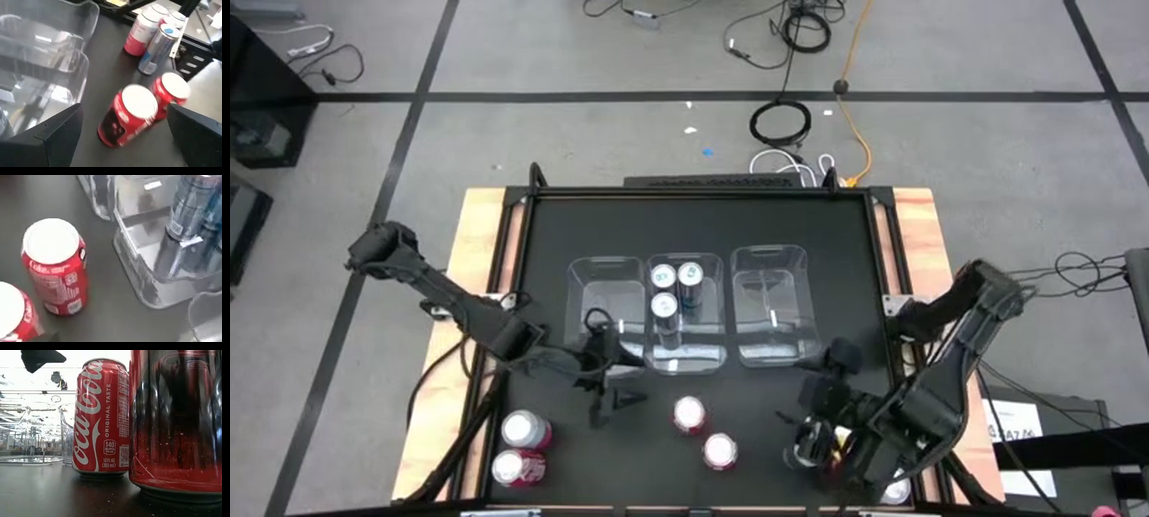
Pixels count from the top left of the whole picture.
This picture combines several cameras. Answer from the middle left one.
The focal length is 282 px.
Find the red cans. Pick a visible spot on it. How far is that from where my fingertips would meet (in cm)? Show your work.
Where the fingertips would meet: pixel (165, 341), depth ≈ 10.9 cm
Red cans: pixel (55, 265), depth ≈ 27.7 cm
Ahead = object depth - fingertip depth = 27.7 - 10.9 = 16.8 cm
Right of the fingertips ≈ -9.1 cm
Down from the fingertips ≈ -4.6 cm
Straight-line distance = √(ahead² + right² + down²) = √(16.8² + (-9.1)² + (-4.6)²) = 19.7 cm
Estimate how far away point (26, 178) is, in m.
0.486
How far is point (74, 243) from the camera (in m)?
0.287
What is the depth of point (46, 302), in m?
0.347
